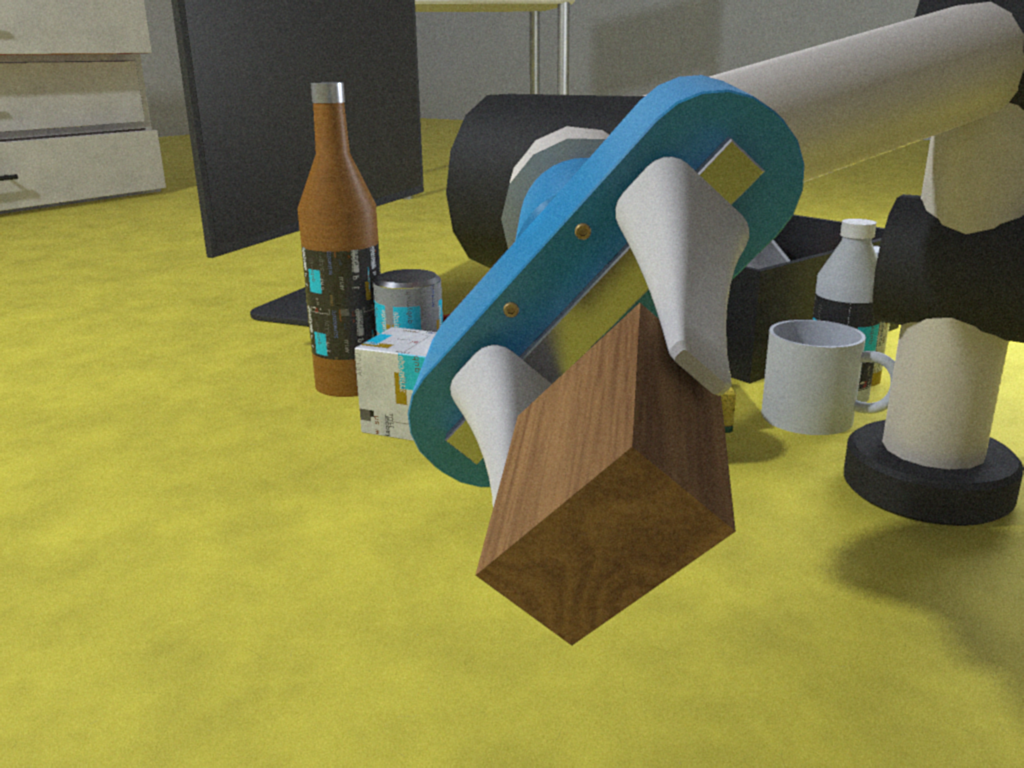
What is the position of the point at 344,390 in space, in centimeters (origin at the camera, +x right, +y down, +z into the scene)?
(-17.0, 0.7, 87.8)

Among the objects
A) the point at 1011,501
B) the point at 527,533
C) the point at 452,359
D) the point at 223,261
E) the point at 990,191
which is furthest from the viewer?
the point at 223,261

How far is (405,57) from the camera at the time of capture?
1277 mm

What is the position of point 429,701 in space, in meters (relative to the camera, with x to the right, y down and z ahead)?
(-0.044, 0.171, 0.465)

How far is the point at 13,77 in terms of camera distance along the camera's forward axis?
1897 millimetres

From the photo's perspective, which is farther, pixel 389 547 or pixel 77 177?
pixel 77 177

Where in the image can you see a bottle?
(337, 249)

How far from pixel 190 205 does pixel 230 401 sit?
51.92 inches

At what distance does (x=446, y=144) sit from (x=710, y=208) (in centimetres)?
321.6

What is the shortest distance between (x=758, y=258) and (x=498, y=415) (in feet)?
3.10

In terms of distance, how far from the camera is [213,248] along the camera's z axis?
3.101 feet

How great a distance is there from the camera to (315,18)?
1.06 m

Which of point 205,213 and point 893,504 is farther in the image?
point 205,213

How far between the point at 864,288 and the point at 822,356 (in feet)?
0.32

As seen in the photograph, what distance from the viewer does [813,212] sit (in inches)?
72.84

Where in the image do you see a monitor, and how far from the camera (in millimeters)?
(272,111), 1009 millimeters

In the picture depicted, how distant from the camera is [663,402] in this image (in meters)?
0.17

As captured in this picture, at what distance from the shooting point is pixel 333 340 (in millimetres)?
860

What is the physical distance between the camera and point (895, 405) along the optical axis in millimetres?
656
